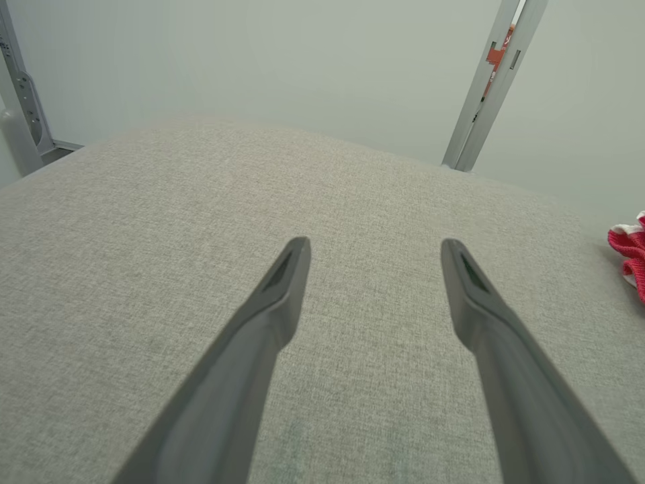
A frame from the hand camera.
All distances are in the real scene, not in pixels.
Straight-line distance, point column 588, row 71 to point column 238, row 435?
~31.7 inches
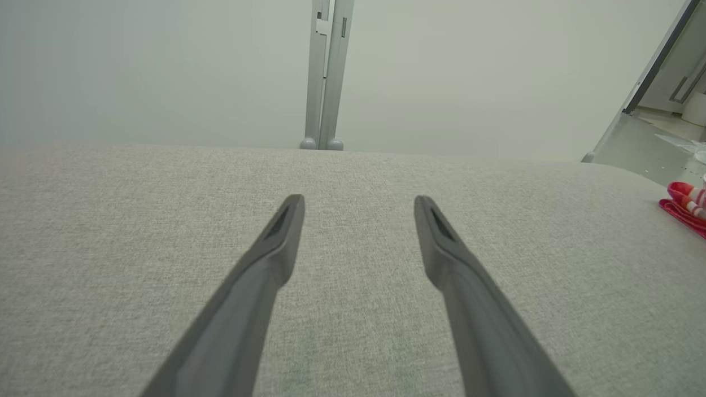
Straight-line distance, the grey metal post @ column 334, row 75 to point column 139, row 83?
~15.1 inches
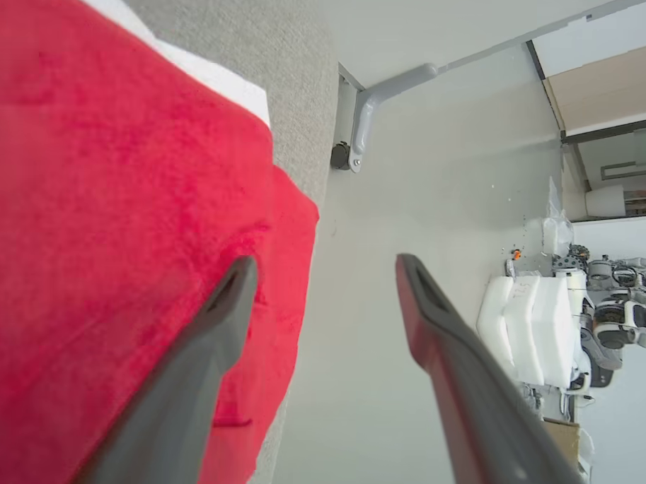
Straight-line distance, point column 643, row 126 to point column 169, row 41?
~180.8 inches
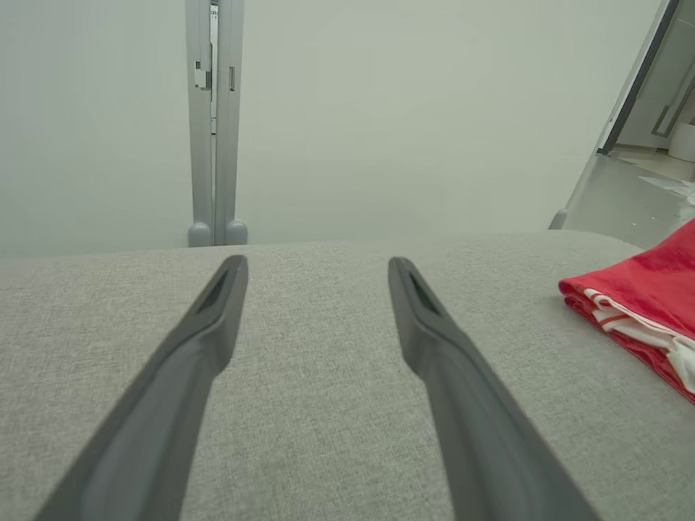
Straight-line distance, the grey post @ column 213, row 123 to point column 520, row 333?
~20.1 inches
